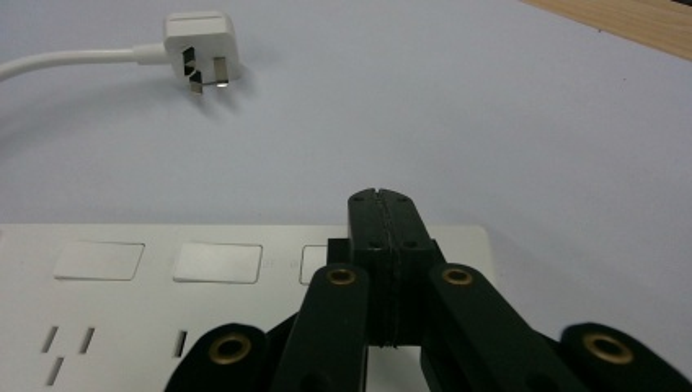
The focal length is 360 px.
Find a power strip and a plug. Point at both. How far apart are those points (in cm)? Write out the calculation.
Power strip: at (116, 289), depth ≈ 11.8 cm
Plug: at (199, 44), depth ≈ 18.1 cm
Difference across the image ≈ 10.9 cm
Depth difference = 18.1 - 11.8 = 6.3 cm
Straight-line distance = √(difference across the image² + depth difference²) = √(10.9² + 6.3²) = 12.6 cm
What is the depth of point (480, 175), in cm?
16.2
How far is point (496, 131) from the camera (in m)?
0.17
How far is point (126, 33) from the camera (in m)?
0.24
